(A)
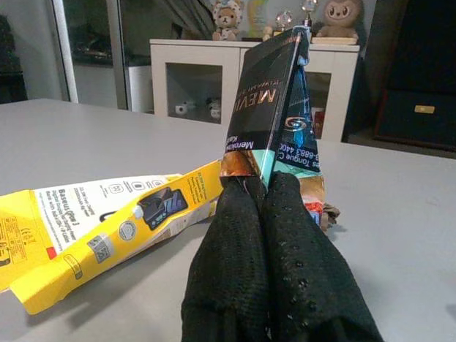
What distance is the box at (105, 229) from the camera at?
About 21.5cm from the camera.
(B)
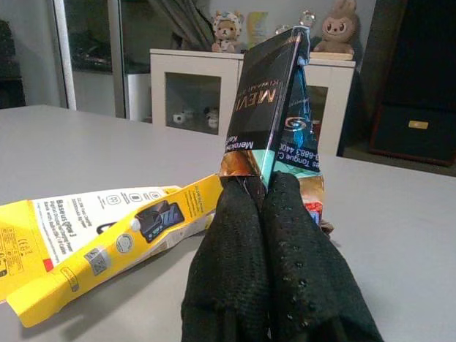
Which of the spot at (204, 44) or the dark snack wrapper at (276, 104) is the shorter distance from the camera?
That would be the dark snack wrapper at (276, 104).
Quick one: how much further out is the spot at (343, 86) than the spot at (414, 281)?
Something like 67.4cm.
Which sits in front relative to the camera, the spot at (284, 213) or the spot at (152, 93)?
The spot at (284, 213).
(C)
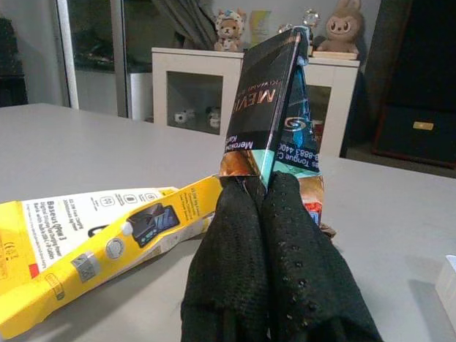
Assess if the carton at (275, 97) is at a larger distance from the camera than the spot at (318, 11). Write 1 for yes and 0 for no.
0
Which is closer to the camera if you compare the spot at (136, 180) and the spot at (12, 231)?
The spot at (12, 231) is the nearer one.
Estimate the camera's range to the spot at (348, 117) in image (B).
Roughly 98.9cm.
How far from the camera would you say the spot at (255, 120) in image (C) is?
Its depth is about 10.8cm.
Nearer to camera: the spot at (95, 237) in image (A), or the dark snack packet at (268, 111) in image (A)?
It's the dark snack packet at (268, 111) in image (A).
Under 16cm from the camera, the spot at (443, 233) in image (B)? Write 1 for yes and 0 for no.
0
